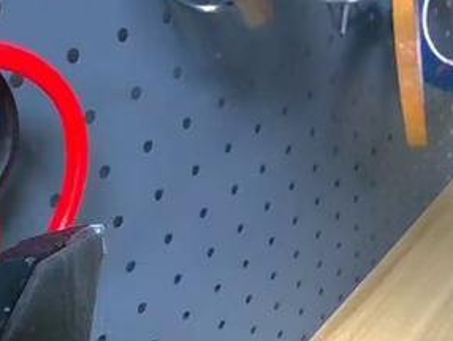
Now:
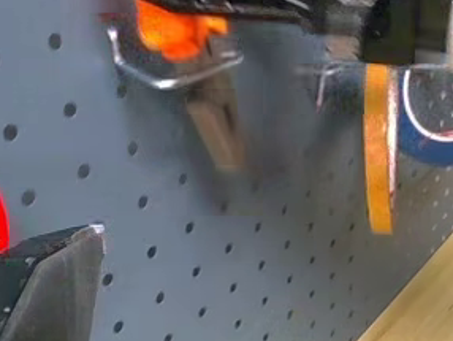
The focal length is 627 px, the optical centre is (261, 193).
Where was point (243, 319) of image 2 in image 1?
[275, 237]
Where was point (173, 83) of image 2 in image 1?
[215, 9]
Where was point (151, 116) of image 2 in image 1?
[192, 40]
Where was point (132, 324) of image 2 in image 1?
[179, 236]
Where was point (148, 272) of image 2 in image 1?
[192, 189]
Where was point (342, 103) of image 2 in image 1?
[365, 31]
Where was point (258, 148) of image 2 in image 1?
[289, 74]
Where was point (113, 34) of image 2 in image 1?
out of view
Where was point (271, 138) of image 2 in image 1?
[300, 65]
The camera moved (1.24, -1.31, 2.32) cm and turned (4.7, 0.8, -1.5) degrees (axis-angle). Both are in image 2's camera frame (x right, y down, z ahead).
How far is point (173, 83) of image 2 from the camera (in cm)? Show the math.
In image 1: (215, 9)
Lens distortion: small
Without the rotation = (215, 9) rotated by (-4.7, -0.8, 1.5) degrees = (211, 62)
Shift in x = 211 - 173 = 38 px
Pixels from centre = 211 - 261 = -50 px
Depth = (focal length * move right - pixels from centre * move ahead) / shift = (627 * 1.24 - (-50) * 2.32) / 38 = (777.48 - (-116)) / 38 = 893.48 / 38 = 23.5 cm
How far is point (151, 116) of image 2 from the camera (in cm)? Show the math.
In image 1: (192, 40)
Lens distortion: small
Without the rotation = (192, 40) rotated by (-4.7, -0.8, 1.5) degrees = (188, 92)
Shift in x = 188 - 151 = 37 px
Pixels from centre = 188 - 261 = -73 px
Depth = (focal length * move right - pixels from centre * move ahead) / shift = (627 * 1.24 - (-73) * 2.32) / 37 = (777.48 - (-169.36)) / 37 = 946.84 / 37 = 25.6 cm
